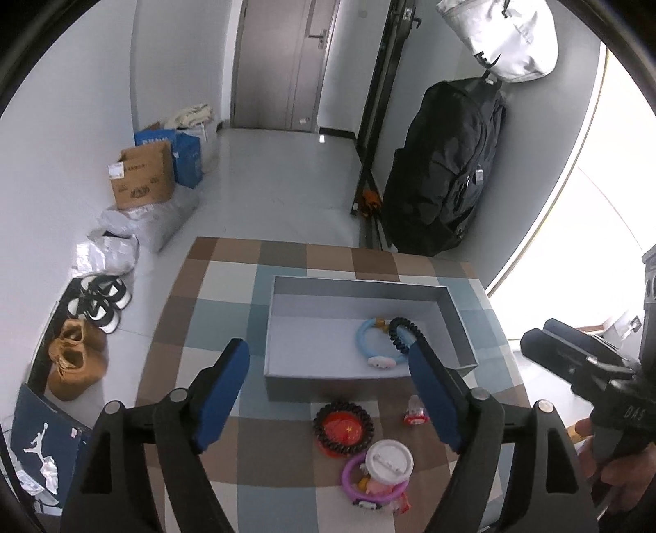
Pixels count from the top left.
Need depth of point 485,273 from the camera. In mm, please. About 470 mm.
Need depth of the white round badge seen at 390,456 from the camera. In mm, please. About 161 mm.
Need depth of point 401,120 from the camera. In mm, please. About 952 mm.
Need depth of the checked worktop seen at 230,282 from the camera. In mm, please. About 284 mm.
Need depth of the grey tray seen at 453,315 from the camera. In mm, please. About 233 mm.
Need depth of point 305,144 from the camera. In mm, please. About 1892 mm.
